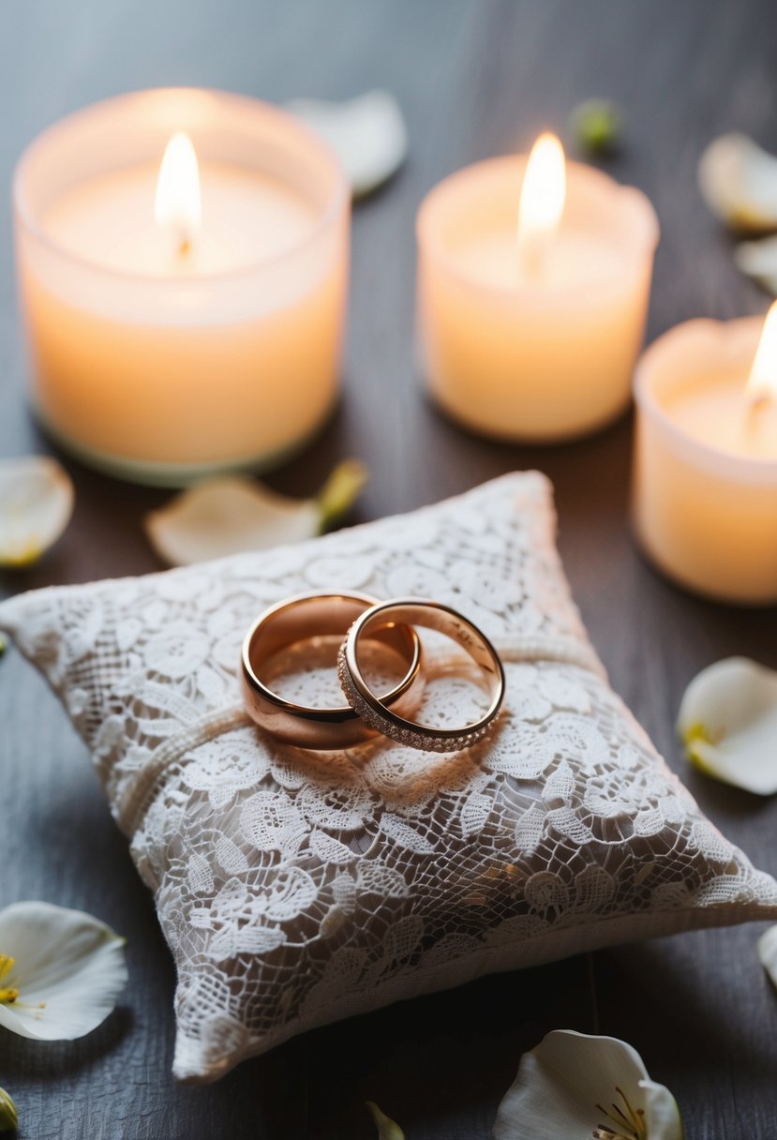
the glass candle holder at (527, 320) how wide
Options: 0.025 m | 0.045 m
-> 0.045 m
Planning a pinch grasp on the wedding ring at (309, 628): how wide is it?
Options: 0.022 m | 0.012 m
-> 0.022 m
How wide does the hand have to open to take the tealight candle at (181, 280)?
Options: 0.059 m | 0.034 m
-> 0.059 m
